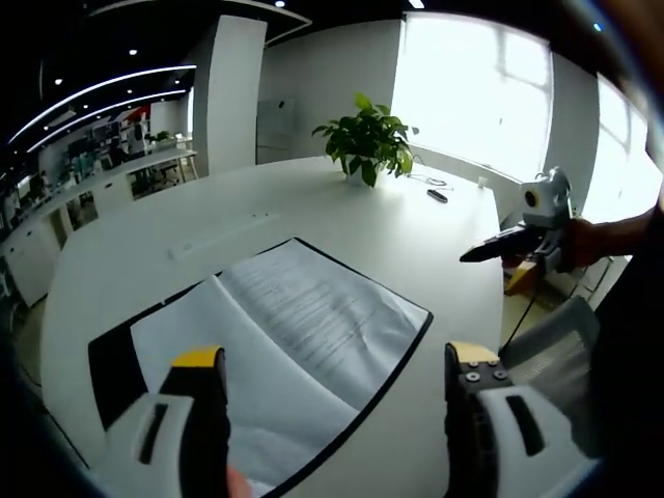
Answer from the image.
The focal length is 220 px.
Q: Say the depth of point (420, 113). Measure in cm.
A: 189.6 cm
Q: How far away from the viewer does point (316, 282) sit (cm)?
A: 34.8 cm
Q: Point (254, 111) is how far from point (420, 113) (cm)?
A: 209.0 cm
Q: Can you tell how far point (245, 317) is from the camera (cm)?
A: 27.0 cm
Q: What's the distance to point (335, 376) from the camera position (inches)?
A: 8.5 in
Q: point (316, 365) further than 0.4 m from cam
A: No
